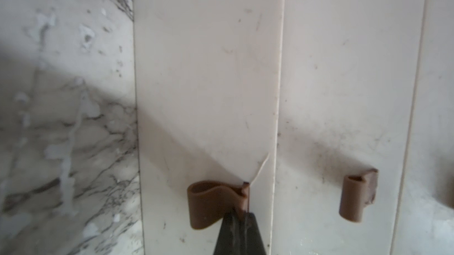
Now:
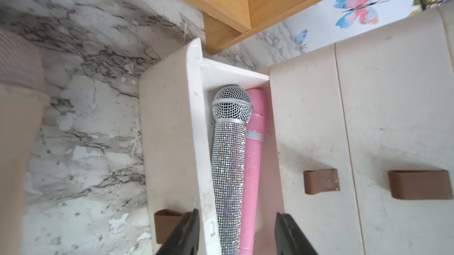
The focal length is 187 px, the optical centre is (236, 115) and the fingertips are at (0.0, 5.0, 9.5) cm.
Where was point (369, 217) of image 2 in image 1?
[408, 240]
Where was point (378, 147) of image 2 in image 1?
[453, 142]
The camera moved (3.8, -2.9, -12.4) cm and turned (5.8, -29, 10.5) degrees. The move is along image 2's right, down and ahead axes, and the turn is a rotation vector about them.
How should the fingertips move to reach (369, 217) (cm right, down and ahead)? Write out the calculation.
Same point in image 1: (408, 240)
Lens distortion: small
Without the rotation = (408, 240) rotated by (-5.8, 29, -10.5) degrees = (992, 401)
Shift in x = 992 - 369 = 623 px
Pixels from centre = 992 - 236 = 756 px
Depth = (focal length × move right - pixels from centre × move ahead) / shift = (187 × 3.8 - 756 × (-12.4)) / 623 = (710.6 - (-9374.4)) / 623 = 10085 / 623 = 16.2 cm
Right of the camera ≈ 11.6 cm
Down from the camera ≈ 8.3 cm
Offset = (right, down, depth) - fingertips = (11.6, 8.3, 16.2) - (0.0, 5.0, 9.5) = (11.6, 3.3, 6.7) cm
If I closed now, would that point be between the fingertips? no
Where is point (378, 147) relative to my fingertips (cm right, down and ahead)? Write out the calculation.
Same point in image 1: (453, 142)
Lens distortion: small
Without the rotation = (453, 142) rotated by (-5.8, 29, -10.5) degrees = (1171, 91)
Shift in x = 1171 - 378 = 793 px
Pixels from centre = 1171 - 236 = 935 px
Depth = (focal length × move right - pixels from centre × move ahead) / shift = (187 × 3.8 - 935 × (-12.4)) / 793 = (710.6 - (-11594)) / 793 = 12304.6 / 793 = 15.5 cm
Right of the camera ≈ 11.8 cm
Down from the camera ≈ 2.4 cm
Offset = (right, down, depth) - fingertips = (11.8, 2.4, 15.5) - (0.0, 5.0, 9.5) = (11.8, -2.6, 6.0) cm
If I closed now, would that point be between the fingertips? no
